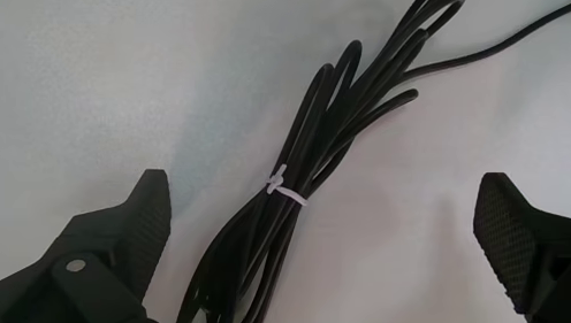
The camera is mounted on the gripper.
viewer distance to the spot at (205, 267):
16.7 centimeters
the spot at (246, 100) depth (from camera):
17.1 centimeters
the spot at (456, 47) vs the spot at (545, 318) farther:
the spot at (456, 47)
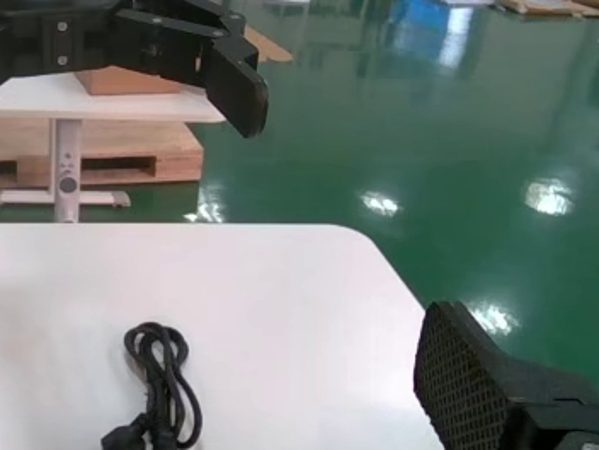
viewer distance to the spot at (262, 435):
58.2 centimeters
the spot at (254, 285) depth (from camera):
75.8 centimeters
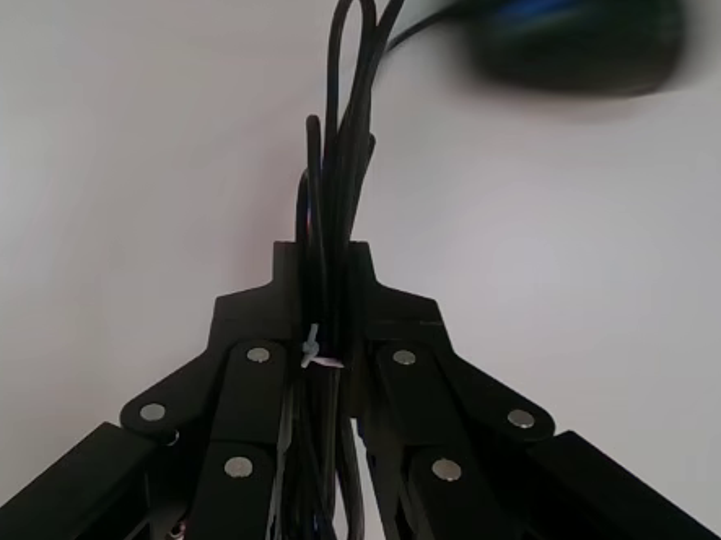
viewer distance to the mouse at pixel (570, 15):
25.3 centimeters
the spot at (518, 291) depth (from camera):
26.9 centimeters
